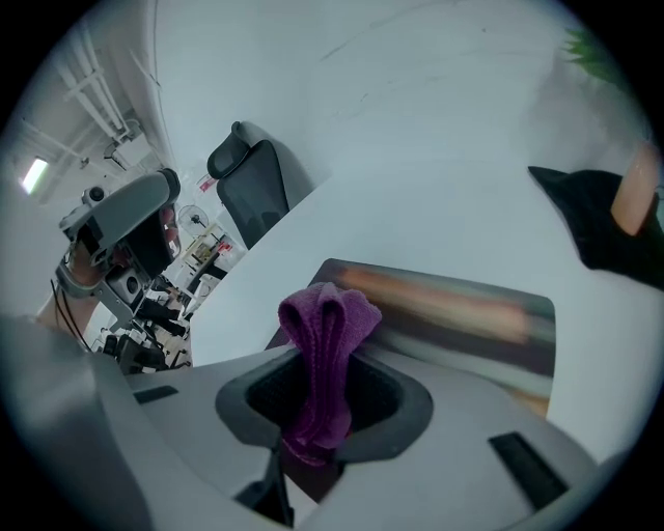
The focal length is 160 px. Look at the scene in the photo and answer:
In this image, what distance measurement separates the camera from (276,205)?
65.2 centimetres

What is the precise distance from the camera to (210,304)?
297 mm

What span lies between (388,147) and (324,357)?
17.22 inches

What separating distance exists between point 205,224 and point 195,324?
3861 mm

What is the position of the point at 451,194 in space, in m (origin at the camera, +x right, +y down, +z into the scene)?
(0.181, -0.107, 0.187)

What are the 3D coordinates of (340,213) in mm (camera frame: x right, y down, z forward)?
(20, -101, 287)

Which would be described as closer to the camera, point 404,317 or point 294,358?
point 294,358

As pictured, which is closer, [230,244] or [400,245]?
[400,245]

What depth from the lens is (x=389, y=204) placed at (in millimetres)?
236

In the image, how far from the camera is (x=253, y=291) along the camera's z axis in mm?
244

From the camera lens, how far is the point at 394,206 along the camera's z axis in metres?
0.23

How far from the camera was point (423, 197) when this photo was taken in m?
0.21

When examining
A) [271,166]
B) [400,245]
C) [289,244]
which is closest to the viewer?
[400,245]

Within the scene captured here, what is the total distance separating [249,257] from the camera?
0.35 meters

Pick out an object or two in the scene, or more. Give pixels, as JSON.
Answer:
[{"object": "cloth", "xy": [330, 311]}]

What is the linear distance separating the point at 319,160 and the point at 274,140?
224 millimetres

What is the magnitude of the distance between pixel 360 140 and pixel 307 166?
24.7 centimetres

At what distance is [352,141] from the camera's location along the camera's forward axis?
1.164 feet
